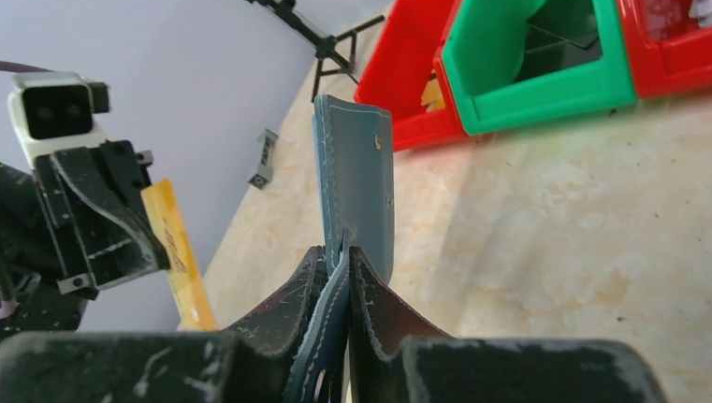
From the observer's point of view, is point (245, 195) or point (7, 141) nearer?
point (7, 141)

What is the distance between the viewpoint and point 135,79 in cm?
71.7

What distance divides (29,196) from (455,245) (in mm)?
344

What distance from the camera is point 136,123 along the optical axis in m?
0.722

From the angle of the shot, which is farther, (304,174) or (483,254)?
(304,174)

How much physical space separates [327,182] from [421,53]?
0.373 m

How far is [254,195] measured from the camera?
0.746 metres

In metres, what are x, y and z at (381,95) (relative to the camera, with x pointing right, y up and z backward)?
(0.026, 0.111, -0.424)

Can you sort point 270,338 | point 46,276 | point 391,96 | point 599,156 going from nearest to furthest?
point 270,338 < point 599,156 < point 46,276 < point 391,96

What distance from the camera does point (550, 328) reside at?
0.237 meters

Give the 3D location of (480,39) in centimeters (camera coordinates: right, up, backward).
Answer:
(10.1, 13.2, -32.9)

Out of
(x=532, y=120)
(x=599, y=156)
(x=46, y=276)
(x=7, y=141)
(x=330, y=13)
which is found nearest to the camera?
(x=599, y=156)

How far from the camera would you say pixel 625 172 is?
0.248 metres

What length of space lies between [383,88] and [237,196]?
0.497 metres

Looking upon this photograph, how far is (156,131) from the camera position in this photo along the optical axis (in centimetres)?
74.1

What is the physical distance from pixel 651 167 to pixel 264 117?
2.408 ft

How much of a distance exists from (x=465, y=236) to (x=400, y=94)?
0.623 feet

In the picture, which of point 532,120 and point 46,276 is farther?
point 46,276

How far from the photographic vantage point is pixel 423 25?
0.454 meters

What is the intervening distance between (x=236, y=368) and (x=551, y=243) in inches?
10.55

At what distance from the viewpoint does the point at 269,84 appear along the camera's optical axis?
2.813 ft

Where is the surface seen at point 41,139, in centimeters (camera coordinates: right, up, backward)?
(-22.1, 4.4, -27.8)

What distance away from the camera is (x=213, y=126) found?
2.615ft
